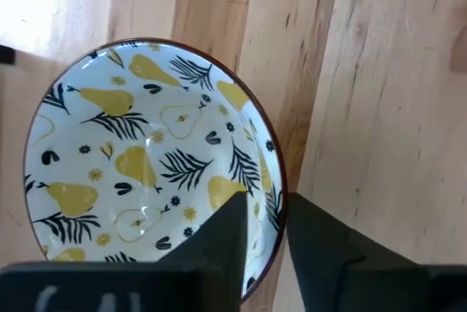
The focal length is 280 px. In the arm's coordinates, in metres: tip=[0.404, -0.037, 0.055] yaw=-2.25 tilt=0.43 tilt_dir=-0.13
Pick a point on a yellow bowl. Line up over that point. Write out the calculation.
Yellow bowl: pixel (152, 165)
Where the gripper would land: (271, 207)
Error right in the image ≈ -0.064 m
Error up in the image ≈ 0.017 m
Image right, in the arm's axes = (cos(yaw), sin(yaw)) = (cos(-2.25), sin(-2.25)) = (-0.628, -0.778)
Image up, in the arm's axes = (-sin(yaw), cos(yaw)) = (0.778, -0.628)
Move = error right × image right + error up × image up = -0.064 × (-0.628, -0.778) + 0.017 × (0.778, -0.628) = (0.053, 0.039) m
Goal = tip + move = (0.404, -0.037) + (0.053, 0.039) = (0.457, 0.002) m
Distance to move = √(0.053² + 0.039²) = 0.066 m
Lined up before moving (within 0.02 m)? 0.066 ≥ 0.02, so no
